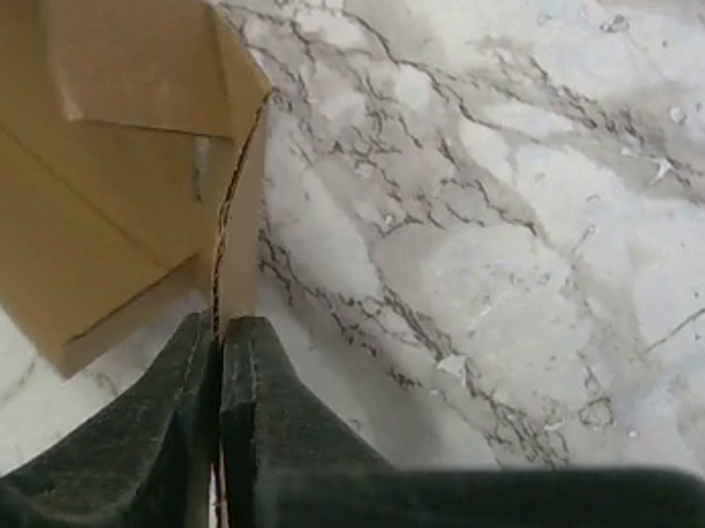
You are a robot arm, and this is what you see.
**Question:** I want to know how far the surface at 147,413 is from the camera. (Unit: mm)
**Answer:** 93 millimeters

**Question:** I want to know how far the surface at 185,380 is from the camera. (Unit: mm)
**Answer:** 106 millimeters

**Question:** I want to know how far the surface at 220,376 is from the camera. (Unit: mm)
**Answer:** 120 millimeters

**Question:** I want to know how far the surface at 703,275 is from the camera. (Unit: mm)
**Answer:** 248 millimeters

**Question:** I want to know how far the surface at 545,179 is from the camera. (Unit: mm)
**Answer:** 272 millimeters

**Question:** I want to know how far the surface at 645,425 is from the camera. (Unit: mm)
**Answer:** 237 millimeters

